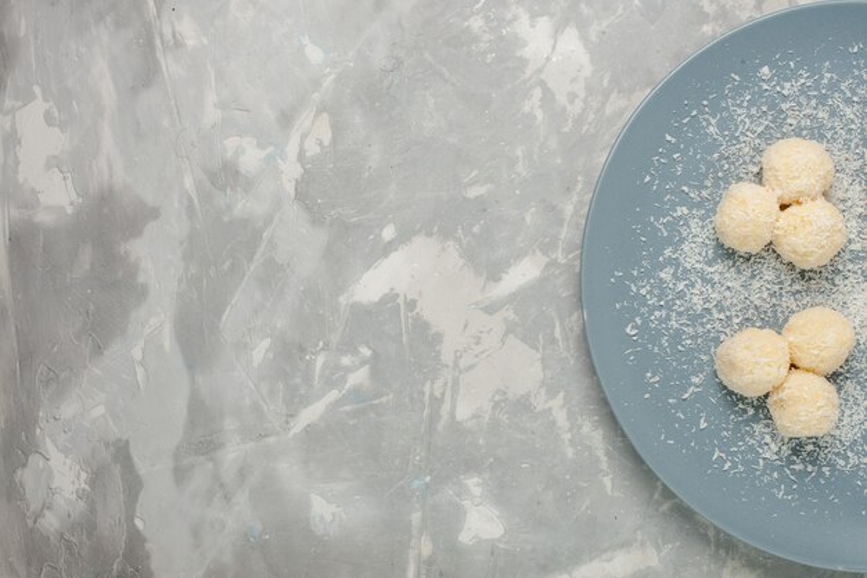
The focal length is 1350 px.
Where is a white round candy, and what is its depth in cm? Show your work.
Location: (752, 361)
Opposite edges: (716, 373), (787, 349)
Size in the image = √((787 - 716)² + (373 - 349)²) = 75 px
True size ≈ 3.1 cm
Depth = focal length · true size / size in the image = 1350 · 3.1 / 75 = 55.8 cm
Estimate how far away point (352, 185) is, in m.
0.63
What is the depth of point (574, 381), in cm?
62.2
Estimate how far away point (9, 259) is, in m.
0.68
